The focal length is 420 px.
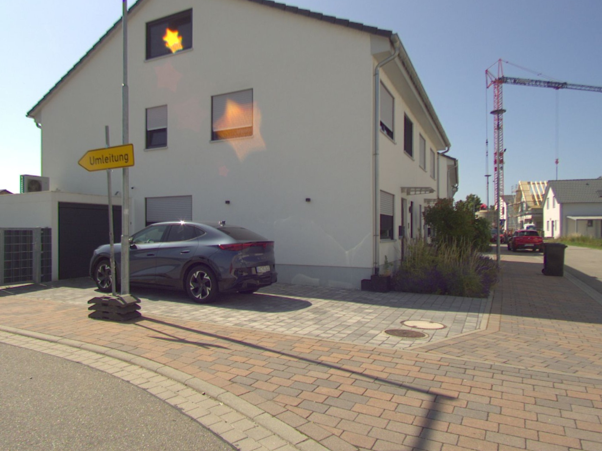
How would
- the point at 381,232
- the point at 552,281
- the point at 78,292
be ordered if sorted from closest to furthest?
the point at 78,292 → the point at 381,232 → the point at 552,281

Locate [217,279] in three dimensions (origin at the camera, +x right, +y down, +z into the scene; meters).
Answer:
(-1.56, 0.98, 7.82)

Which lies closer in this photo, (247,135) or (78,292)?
(78,292)

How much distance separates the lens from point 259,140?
11578mm

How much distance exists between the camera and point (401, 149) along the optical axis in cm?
1380

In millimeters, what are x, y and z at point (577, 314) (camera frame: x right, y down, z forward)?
(4750, 1508, 7873)

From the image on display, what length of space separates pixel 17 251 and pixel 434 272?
10205 mm

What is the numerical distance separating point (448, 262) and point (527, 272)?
626 cm

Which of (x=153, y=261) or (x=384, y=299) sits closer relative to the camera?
(x=153, y=261)

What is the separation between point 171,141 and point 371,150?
6255 mm

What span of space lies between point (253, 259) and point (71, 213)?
6746 mm

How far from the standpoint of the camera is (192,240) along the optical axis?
8.20 m

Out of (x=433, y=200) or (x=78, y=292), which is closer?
(x=78, y=292)

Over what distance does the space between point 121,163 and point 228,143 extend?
5.84 meters

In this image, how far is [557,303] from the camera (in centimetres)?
884

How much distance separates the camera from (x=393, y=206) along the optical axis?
42.4ft

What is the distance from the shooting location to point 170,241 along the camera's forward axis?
8.34 meters

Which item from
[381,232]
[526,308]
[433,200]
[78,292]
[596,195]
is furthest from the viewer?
[596,195]

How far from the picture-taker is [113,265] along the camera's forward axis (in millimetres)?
8957

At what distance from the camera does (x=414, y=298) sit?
9.15 metres

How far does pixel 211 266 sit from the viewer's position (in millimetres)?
7873

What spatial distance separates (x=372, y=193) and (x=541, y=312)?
413 centimetres

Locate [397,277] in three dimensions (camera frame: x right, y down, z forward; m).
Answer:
(2.36, 1.26, 10.82)
